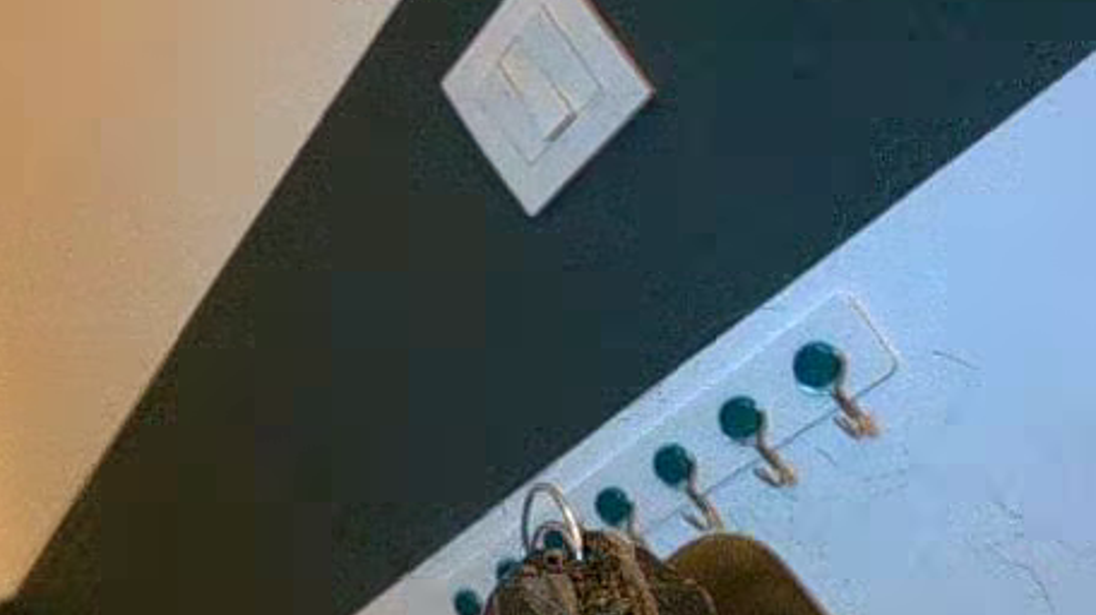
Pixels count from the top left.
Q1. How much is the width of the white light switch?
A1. 7.5 cm

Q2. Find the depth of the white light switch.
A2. 39.9 cm

